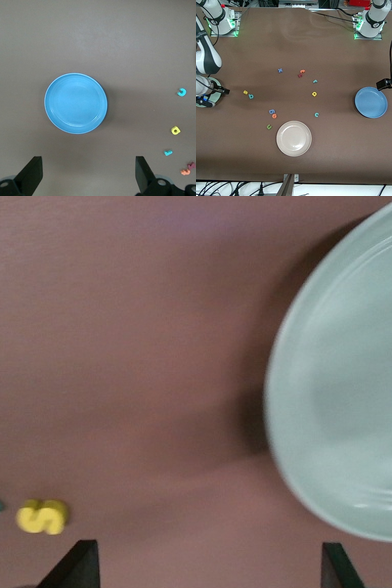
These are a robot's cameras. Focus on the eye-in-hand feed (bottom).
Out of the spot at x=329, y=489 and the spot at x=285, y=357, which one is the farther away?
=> the spot at x=329, y=489
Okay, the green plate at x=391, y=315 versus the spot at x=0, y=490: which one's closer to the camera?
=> the green plate at x=391, y=315
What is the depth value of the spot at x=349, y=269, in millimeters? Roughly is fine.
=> about 187 millimeters
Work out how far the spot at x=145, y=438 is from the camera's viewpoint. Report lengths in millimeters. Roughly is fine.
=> about 228 millimeters
